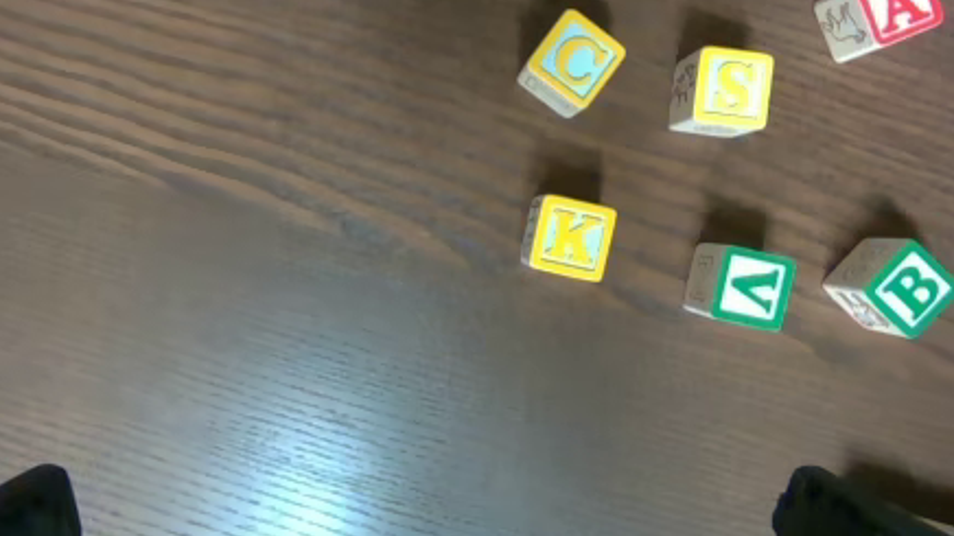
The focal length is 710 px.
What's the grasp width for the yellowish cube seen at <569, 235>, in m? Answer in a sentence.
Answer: The width of the yellowish cube seen at <569, 235> is 0.034 meters.
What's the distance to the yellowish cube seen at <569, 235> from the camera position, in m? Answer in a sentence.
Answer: The yellowish cube seen at <569, 235> lies at roughly 0.286 meters from the camera.
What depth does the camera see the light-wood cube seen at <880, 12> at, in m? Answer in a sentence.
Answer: By my estimate, the light-wood cube seen at <880, 12> is 0.282 meters from the camera.
